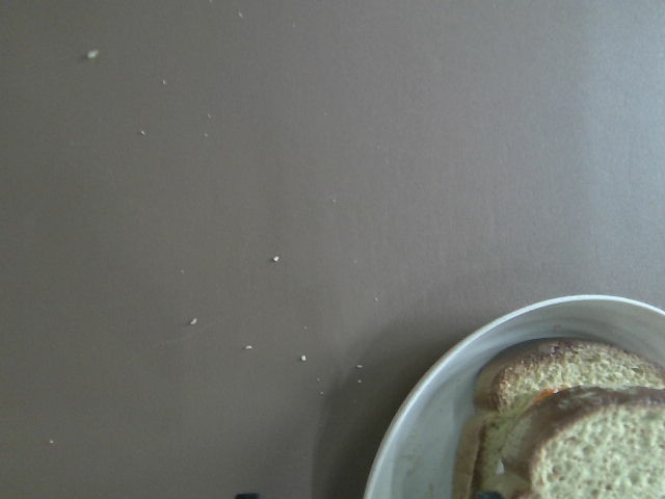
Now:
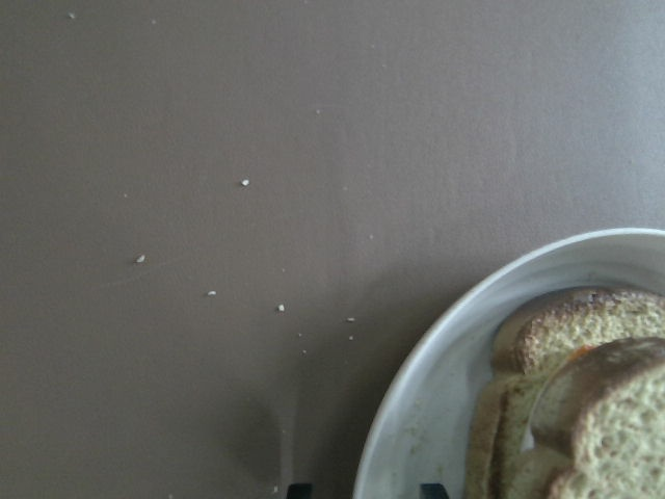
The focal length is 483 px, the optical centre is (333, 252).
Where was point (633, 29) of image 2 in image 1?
[592, 123]
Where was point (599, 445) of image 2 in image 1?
[550, 472]
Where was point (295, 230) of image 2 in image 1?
[315, 295]
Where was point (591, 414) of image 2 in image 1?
[544, 449]
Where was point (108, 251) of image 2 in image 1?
[169, 314]
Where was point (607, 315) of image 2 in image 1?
[566, 363]
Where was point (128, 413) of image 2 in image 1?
[183, 443]
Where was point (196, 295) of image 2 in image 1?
[237, 349]
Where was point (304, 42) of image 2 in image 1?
[323, 145]
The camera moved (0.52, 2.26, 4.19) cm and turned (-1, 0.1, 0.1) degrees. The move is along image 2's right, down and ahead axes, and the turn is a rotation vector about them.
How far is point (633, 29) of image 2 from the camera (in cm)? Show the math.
Same point in image 1: (592, 123)
Lens distortion: small
Corrected for the turn = (592, 123) rotated by (1, -0.1, -0.1) degrees = (592, 114)
Shift in y = 114 − 29 = 85 px
Pixels from centre = 114 − 252 = -138 px
Depth = (focal length × move down − pixels from centre × move ahead) / shift = (483 × 2.26 − (-138) × 4.19) / 85 = (1091.58 − (-578.22)) / 85 = 1669.8 / 85 = 19.6 cm
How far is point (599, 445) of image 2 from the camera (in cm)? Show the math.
Same point in image 1: (550, 472)
Lens distortion: small
Corrected for the turn = (550, 472) rotated by (1, -0.1, -0.1) degrees = (548, 461)
Shift in x = 548 − 599 = -51 px
Pixels from centre = 548 − 333 = 215 px
Depth = (focal length × move right − pixels from centre × move ahead) / shift = (483 × 0.52 − 215 × 4.19) / (-51) = (251.16 − 900.85) / (-51) = -649.69 / (-51) = 12.7 cm
